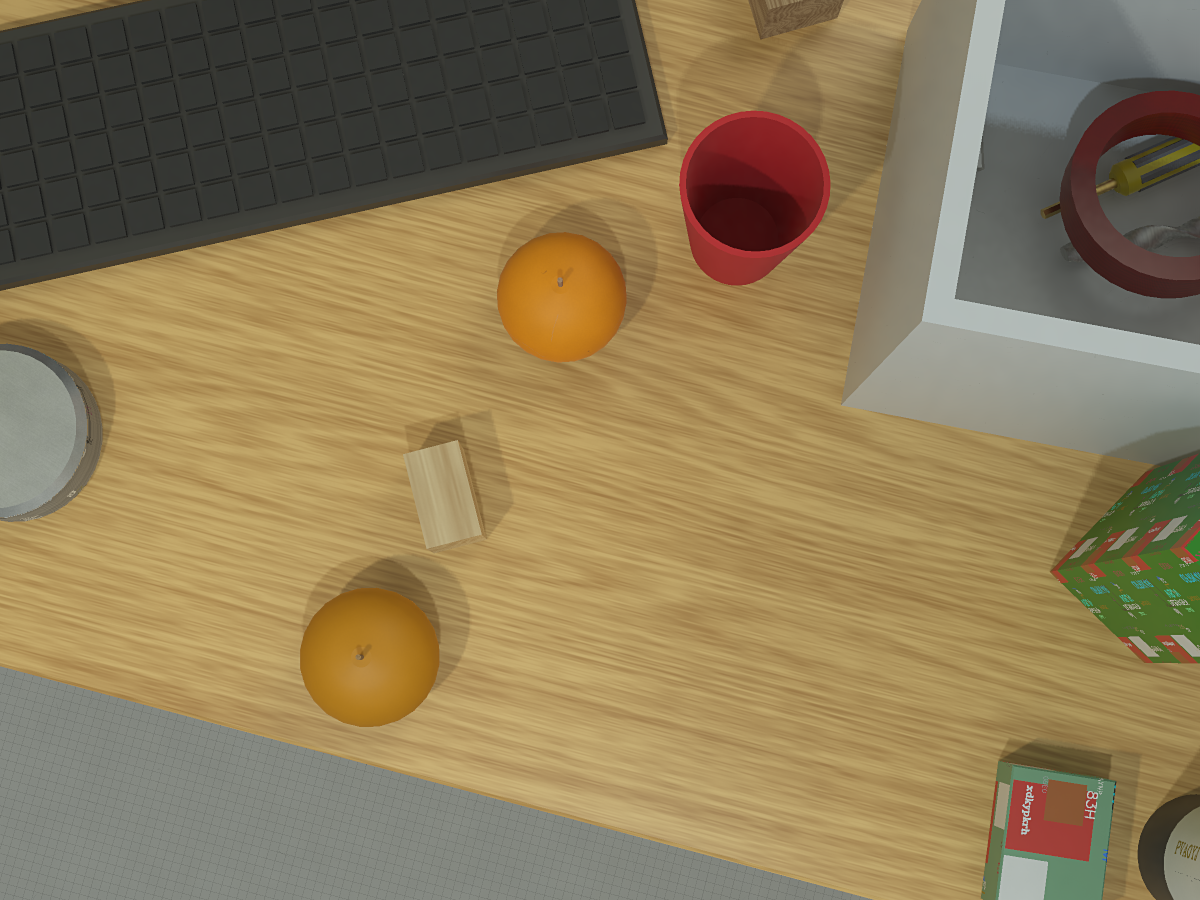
[request] Is the screwdriver seen at (1145, 169) less than 200 centimetres away from where the picture was taken?
(A) No
(B) Yes
[reply] (B) Yes
[request] Depth of the cup seen at (751, 194) from the viewer?
(A) 156.6 centimetres
(B) 87.1 centimetres
(C) 48.4 centimetres
[reply] (B) 87.1 centimetres
[request] please estimate depth for the block seen at (444, 497)
(A) 82.7 centimetres
(B) 56.0 centimetres
[reply] (A) 82.7 centimetres
[request] Can you tell how far the spot at (584, 29) is from the camera?
(A) 40.2 centimetres
(B) 87.5 centimetres
(C) 18.5 centimetres
[reply] (B) 87.5 centimetres
[request] Quick one: depth of the spot at (1137, 647)?
(A) 84.0 centimetres
(B) 41.6 centimetres
[reply] (A) 84.0 centimetres
